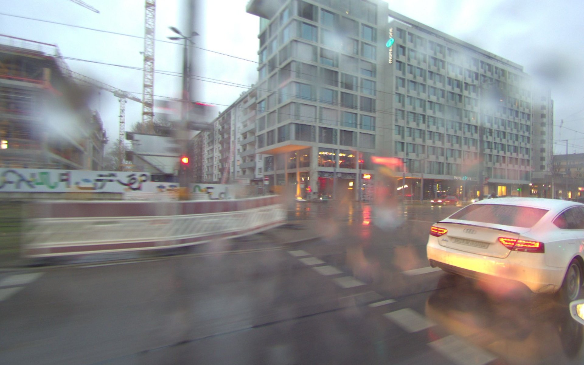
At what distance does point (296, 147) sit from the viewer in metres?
51.7

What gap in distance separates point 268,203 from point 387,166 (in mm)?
48527

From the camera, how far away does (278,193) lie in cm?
948

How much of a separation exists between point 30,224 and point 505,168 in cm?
8784

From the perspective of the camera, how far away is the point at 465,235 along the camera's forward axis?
12.8ft

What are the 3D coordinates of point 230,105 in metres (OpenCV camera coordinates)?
(-1.49, -1.79, 6.99)

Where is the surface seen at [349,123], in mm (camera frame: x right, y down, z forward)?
(9459, -10028, 51307)

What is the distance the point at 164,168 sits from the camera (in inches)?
244

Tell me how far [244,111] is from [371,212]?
10600 millimetres

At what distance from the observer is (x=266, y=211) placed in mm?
8648

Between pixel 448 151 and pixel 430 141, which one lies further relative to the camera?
pixel 448 151

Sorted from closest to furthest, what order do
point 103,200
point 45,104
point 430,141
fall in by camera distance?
1. point 103,200
2. point 45,104
3. point 430,141

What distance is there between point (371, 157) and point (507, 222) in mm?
51818

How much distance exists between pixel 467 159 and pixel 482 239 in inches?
2784

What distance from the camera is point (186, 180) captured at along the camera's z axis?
6465mm

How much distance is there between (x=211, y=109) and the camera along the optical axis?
6.85 m

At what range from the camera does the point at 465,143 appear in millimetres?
64308

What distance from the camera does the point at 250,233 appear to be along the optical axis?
8245 millimetres

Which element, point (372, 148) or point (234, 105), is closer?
point (234, 105)

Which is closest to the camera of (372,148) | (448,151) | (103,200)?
(103,200)

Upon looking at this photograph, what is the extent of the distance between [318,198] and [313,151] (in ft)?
28.7

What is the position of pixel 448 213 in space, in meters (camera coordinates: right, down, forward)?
(2.16, 0.38, 4.19)

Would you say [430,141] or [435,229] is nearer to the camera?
[435,229]
